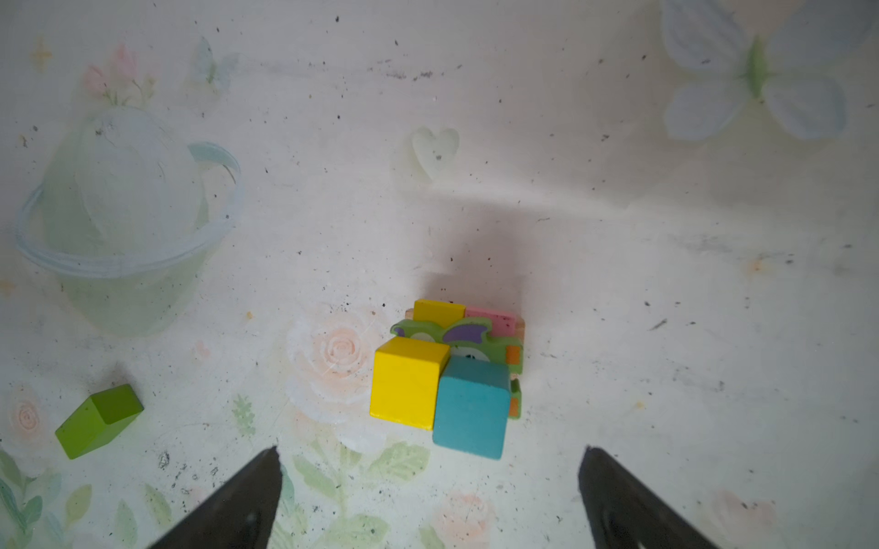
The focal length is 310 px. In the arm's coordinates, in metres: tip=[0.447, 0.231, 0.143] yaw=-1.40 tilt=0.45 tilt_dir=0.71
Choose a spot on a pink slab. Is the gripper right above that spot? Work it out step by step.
Pink slab: pixel (501, 319)
Where the gripper would land: (450, 407)
Gap right in the image ≈ 0.021 m
Gap up in the image ≈ 0.028 m
Image right, in the arm's axes = (cos(yaw), sin(yaw)) = (cos(-1.40), sin(-1.40)) = (0.170, -0.985)
Image up, in the arm's axes = (-sin(yaw), cos(yaw)) = (0.985, 0.170)
Move = gap right × image right + gap up × image up = 0.021 × (0.170, -0.985) + 0.028 × (0.985, 0.170) = (0.031, -0.016) m
Goal = tip + move = (0.447, 0.231) + (0.031, -0.016) = (0.478, 0.215) m
Length of the move = √(0.031² + (-0.016)²) = 0.035 m
Lined up (within 0.02 m)? 0.035 ≥ 0.02, so no
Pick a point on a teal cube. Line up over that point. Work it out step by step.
Teal cube: pixel (474, 382)
Where the gripper would land: (450, 407)
Gap right in the image ≈ 0.010 m
Gap up in the image ≈ 0.010 m
Image right, in the arm's axes = (cos(yaw), sin(yaw)) = (cos(-1.40), sin(-1.40)) = (0.170, -0.985)
Image up, in the arm's axes = (-sin(yaw), cos(yaw)) = (0.985, 0.170)
Move = gap right × image right + gap up × image up = 0.010 × (0.170, -0.985) + 0.010 × (0.985, 0.170) = (0.012, -0.008) m
Goal = tip + move = (0.447, 0.231) + (0.012, -0.008) = (0.459, 0.223) m
Length of the move = √(0.012² + (-0.008)²) = 0.014 m
Lined up already (within 0.02 m)? 0.014 < 0.02, so yes
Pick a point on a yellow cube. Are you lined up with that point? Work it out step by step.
Yellow cube: pixel (410, 361)
Where the gripper would land: (450, 407)
Gap right in the image ≈ -0.017 m
Gap up in the image ≈ 0.017 m
Image right, in the arm's axes = (cos(yaw), sin(yaw)) = (cos(-1.40), sin(-1.40)) = (0.170, -0.985)
Image up, in the arm's axes = (-sin(yaw), cos(yaw)) = (0.985, 0.170)
Move = gap right × image right + gap up × image up = -0.017 × (0.170, -0.985) + 0.017 × (0.985, 0.170) = (0.014, 0.020) m
Goal = tip + move = (0.447, 0.231) + (0.014, 0.020) = (0.461, 0.251) m
Length of the move = √(0.014² + 0.020²) = 0.024 m
Lined up (within 0.02 m)? 0.024 ≥ 0.02, so no
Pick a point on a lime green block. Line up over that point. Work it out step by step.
Lime green block: pixel (111, 408)
Where the gripper would land: (450, 407)
Gap right in the image ≈ -0.316 m
Gap up in the image ≈ -0.062 m
Image right, in the arm's axes = (cos(yaw), sin(yaw)) = (cos(-1.40), sin(-1.40)) = (0.170, -0.985)
Image up, in the arm's axes = (-sin(yaw), cos(yaw)) = (0.985, 0.170)
Move = gap right × image right + gap up × image up = -0.316 × (0.170, -0.985) + (-0.062) × (0.985, 0.170) = (-0.115, 0.301) m
Goal = tip + move = (0.447, 0.231) + (-0.115, 0.301) = (0.332, 0.532) m
Length of the move = √((-0.115)² + 0.301²) = 0.322 m
Lined up already (within 0.02 m)? 0.322 ≥ 0.02, so no
